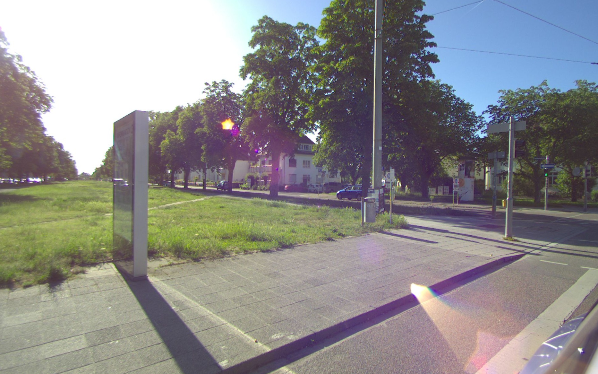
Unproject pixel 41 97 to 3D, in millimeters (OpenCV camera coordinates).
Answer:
(-26261, -8759, 32353)

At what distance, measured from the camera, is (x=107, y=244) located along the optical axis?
6.17 metres

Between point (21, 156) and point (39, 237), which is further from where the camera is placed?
point (21, 156)

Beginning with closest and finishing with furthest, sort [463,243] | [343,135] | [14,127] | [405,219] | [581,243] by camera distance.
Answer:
[463,243] < [581,243] < [405,219] < [343,135] < [14,127]

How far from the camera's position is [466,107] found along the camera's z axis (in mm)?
33440

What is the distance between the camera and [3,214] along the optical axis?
11212mm

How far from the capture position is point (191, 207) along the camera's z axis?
15481mm

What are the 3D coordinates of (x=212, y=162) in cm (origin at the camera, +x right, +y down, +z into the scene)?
(-1022, -282, 3767)

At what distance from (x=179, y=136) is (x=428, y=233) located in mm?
39062

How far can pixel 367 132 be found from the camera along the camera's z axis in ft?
58.3

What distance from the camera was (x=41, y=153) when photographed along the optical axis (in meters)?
66.3

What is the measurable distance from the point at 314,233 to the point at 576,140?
80.2 feet

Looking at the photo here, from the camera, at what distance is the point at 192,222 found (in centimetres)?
1013

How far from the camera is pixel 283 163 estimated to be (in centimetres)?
5974

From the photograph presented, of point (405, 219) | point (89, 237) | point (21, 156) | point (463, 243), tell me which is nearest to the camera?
point (89, 237)

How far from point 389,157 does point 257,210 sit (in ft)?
72.0

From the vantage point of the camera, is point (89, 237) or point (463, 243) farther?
point (463, 243)

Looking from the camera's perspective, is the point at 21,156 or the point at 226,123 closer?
the point at 226,123

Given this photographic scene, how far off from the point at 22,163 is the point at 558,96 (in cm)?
7430

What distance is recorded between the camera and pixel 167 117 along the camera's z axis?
51.5m

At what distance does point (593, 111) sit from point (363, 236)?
27.5m

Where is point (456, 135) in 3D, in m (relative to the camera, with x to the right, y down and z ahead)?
(14.83, -4.65, 30.03)

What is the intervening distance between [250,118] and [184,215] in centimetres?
1423
